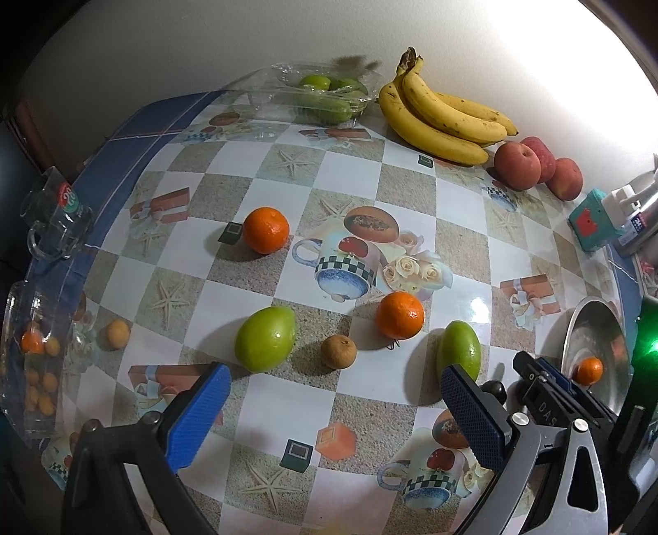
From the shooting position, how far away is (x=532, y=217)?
0.846 feet

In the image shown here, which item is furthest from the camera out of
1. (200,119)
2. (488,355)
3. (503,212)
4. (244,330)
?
(200,119)

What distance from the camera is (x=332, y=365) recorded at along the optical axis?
0.560ft

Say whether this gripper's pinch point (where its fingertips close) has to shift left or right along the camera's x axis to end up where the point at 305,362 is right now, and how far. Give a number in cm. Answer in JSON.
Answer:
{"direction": "left", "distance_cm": 2.1}

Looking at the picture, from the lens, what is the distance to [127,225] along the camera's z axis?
222 mm

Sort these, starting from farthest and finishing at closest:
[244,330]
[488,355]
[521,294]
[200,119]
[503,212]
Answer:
[200,119] > [503,212] > [521,294] > [488,355] > [244,330]

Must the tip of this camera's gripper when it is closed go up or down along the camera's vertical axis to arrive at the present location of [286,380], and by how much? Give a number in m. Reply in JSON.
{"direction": "down", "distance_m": 0.033}

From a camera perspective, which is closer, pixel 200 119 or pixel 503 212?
pixel 503 212

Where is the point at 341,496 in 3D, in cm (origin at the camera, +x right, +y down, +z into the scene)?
(0.6, 15.7, 14.5)

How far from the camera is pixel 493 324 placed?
0.664 ft

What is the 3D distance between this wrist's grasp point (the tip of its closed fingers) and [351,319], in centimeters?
7.1

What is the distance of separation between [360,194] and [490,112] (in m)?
0.253

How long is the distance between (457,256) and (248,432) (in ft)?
0.796

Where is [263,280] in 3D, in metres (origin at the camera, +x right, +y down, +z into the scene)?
(-0.058, -0.008, 0.208)

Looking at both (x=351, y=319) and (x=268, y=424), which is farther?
(x=351, y=319)

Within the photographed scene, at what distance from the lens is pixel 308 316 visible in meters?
0.198

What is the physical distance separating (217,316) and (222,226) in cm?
9.0

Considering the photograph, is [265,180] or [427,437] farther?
[265,180]

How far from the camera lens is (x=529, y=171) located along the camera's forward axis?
235 millimetres

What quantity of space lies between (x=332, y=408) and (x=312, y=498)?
0.257 ft

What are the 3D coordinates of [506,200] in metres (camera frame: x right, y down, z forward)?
(0.229, -0.117, 0.261)

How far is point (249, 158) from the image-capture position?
25.6 centimetres

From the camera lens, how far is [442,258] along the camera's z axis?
8.83 inches

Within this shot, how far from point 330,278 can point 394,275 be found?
5.6 cm

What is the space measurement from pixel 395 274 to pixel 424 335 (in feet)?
0.190

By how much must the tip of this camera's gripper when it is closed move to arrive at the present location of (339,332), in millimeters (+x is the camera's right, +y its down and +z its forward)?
(5, -2, 65)

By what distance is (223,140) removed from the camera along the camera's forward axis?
10.64 inches
